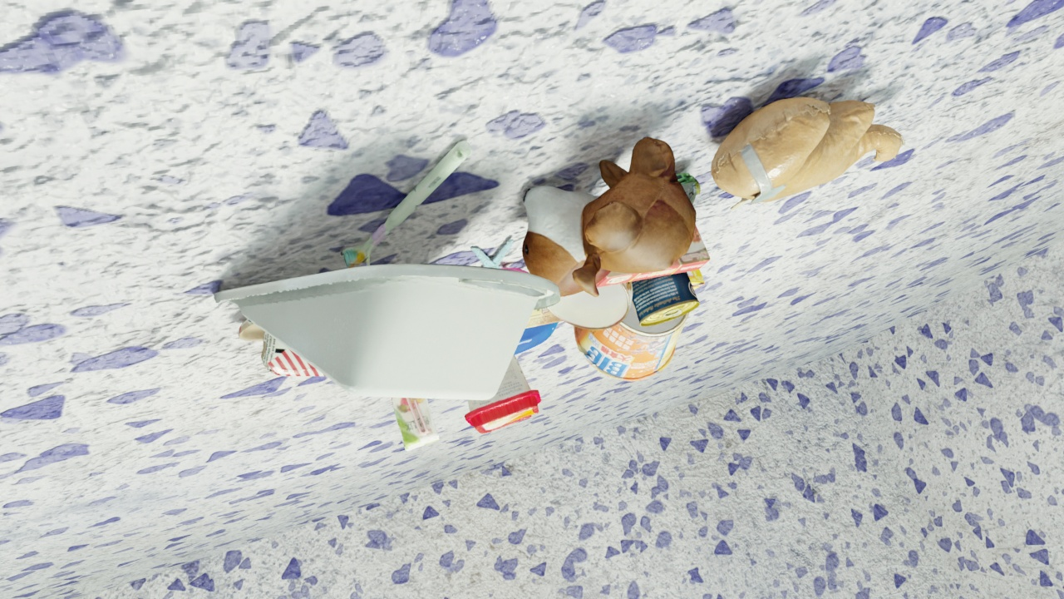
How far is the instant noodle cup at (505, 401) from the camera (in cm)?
116.5
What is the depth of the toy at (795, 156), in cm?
75.6
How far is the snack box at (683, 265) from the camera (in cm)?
85.8
